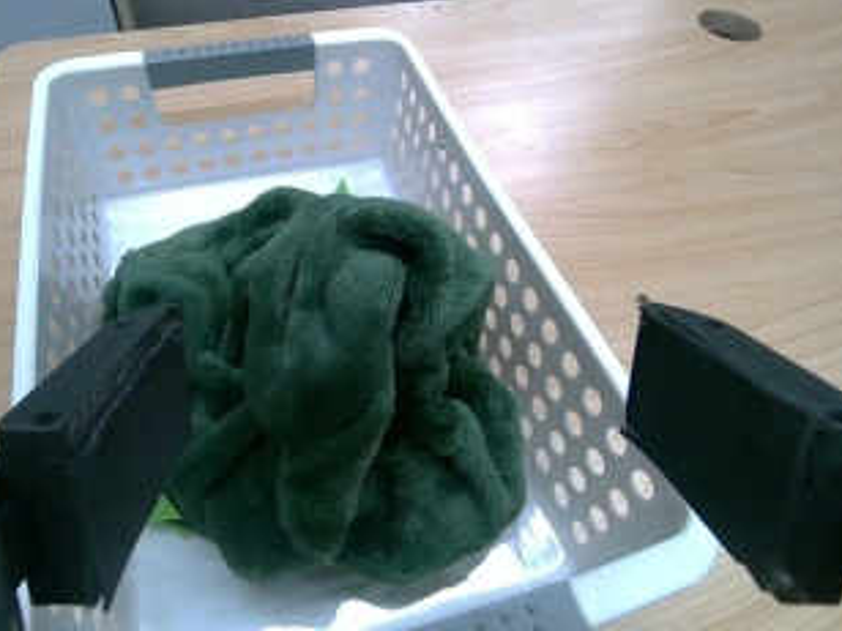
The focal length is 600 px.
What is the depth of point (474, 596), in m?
0.19
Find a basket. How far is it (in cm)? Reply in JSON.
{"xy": [135, 173], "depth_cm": 30.4}
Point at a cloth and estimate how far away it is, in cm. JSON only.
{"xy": [348, 468], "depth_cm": 15.5}
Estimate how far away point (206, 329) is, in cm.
20.9
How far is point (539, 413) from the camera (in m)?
0.22
